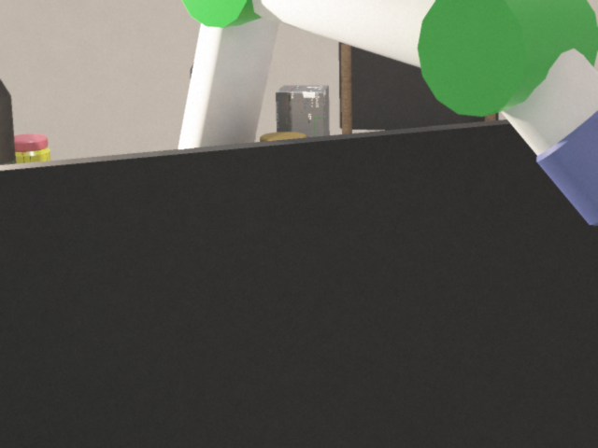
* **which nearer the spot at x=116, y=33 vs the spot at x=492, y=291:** the spot at x=492, y=291
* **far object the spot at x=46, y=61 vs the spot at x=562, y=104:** the spot at x=46, y=61
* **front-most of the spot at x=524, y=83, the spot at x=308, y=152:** the spot at x=524, y=83
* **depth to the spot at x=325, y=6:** 102.1 centimeters
